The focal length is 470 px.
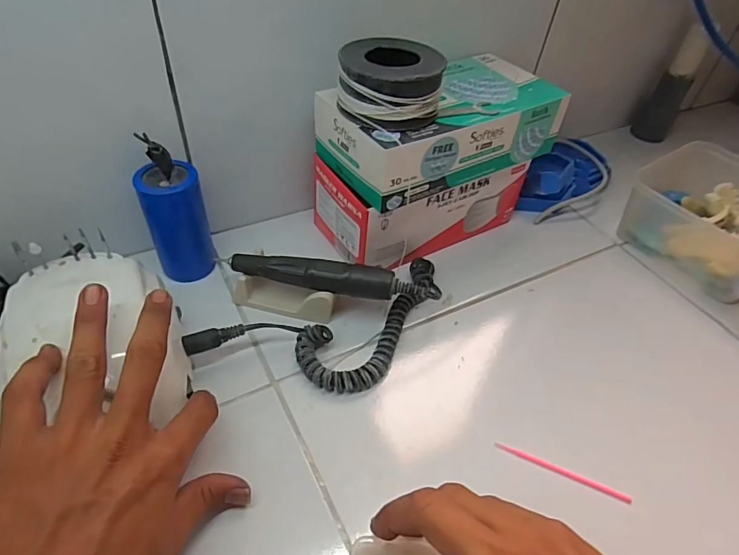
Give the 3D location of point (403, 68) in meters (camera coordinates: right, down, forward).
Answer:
(0.026, -0.157, 0.351)

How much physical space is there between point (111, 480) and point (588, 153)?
0.584 metres

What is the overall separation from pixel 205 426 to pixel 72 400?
0.243 feet

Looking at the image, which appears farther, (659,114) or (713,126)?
(713,126)

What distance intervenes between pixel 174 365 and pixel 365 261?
188 millimetres

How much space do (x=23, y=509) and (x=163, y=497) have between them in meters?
0.059

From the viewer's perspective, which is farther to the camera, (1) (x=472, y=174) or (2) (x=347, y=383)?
(1) (x=472, y=174)

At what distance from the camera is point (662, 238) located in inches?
19.86

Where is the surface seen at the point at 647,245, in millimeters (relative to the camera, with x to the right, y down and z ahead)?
(298, -34, 500)

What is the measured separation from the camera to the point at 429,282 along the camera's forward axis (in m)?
0.434

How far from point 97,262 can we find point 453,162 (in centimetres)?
28.7

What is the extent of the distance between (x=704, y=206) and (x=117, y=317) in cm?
58.2

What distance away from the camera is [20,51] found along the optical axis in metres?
0.384

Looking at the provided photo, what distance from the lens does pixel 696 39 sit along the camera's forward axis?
583mm

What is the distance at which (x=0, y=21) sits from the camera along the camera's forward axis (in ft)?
1.196

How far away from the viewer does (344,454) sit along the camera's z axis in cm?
81.5

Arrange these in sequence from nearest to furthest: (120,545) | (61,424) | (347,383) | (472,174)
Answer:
(120,545)
(61,424)
(347,383)
(472,174)

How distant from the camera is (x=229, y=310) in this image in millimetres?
418

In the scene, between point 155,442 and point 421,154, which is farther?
point 421,154

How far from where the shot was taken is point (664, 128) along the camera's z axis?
2.169ft

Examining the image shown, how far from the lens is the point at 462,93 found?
0.425 meters

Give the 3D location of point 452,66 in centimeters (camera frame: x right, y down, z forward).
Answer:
(8.2, -20.7, 46.0)

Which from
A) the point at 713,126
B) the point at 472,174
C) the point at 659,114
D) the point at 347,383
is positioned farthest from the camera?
the point at 713,126
